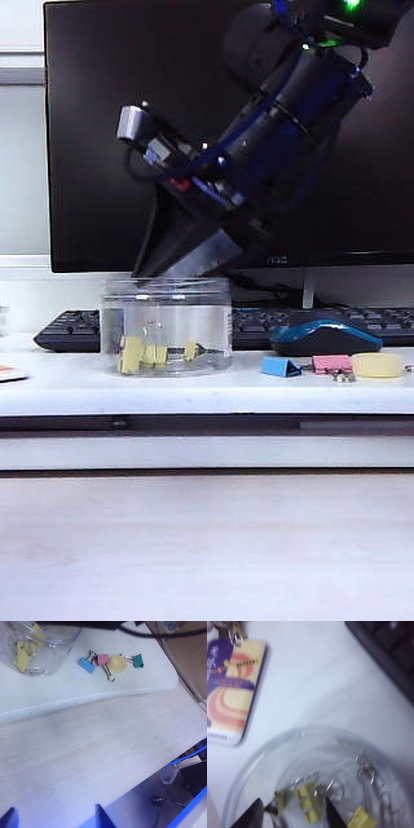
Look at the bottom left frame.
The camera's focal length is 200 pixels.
**The box at column 5, row 644 right of the gripper?**
No.

**Vertical misalignment, gripper frame, to the box at column 5, row 644: how much and which way? Report lengths in cm.**
Looking through the wrist camera, the vertical separation between the gripper's forward line and the box at column 5, row 644 is 4.7cm up.

**distance from camera to the box at column 5, row 644? Report lengths in cm.**
Seen from the camera, the box at column 5, row 644 lies at a depth of 26.6cm.

